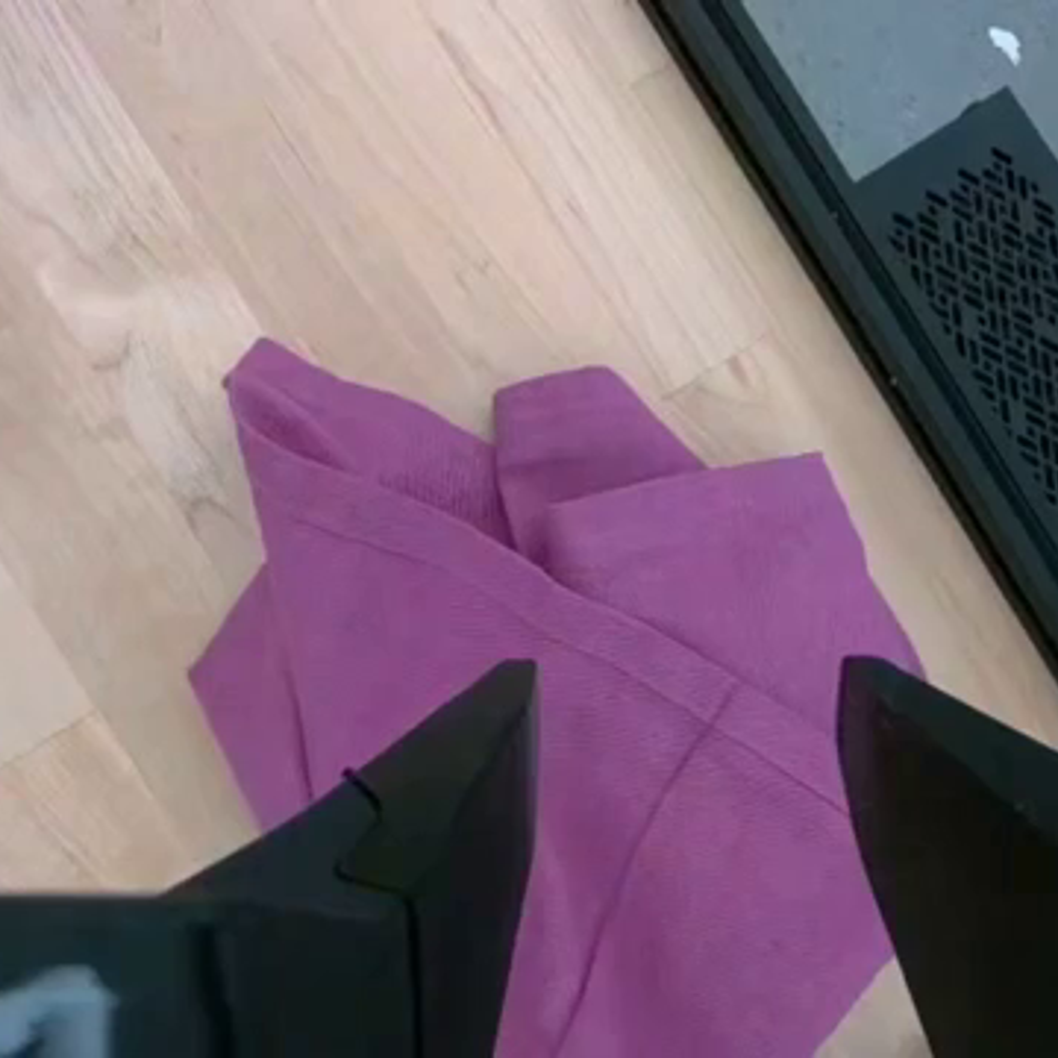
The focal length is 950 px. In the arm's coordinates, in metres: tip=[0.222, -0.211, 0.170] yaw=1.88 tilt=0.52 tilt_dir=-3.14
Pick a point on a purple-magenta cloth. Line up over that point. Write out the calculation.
Purple-magenta cloth: pixel (565, 615)
Spot straight below the gripper: (529, 679)
Error right in the picture ≈ 0.005 m
Error up in the picture ≈ 0.017 m
Picture right, in the arm's axes = (cos(yaw), sin(yaw)) = (cos(1.88), sin(1.88)) = (-0.304, 0.953)
Picture up, in the arm's axes = (-sin(yaw), cos(yaw)) = (-0.953, -0.304)
Move = error right × picture right + error up × picture up = 0.005 × (-0.304, 0.953) + 0.017 × (-0.953, -0.304) = (-0.018, 0.000) m
Goal = tip + move = (0.222, -0.211) + (-0.018, 0.000) = (0.204, -0.211) m
Length of the move = √((-0.018)² + 0.000²) = 0.018 m
Lined up before moving (within 0.02 m)? 0.018 < 0.02, so yes
